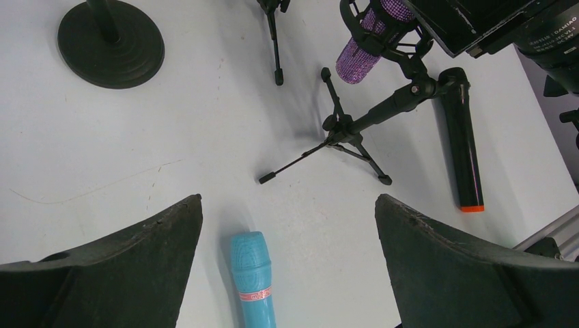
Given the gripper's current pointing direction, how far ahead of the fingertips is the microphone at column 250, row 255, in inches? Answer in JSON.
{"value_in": 1.9}
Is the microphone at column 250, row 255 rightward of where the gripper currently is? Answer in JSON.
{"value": false}
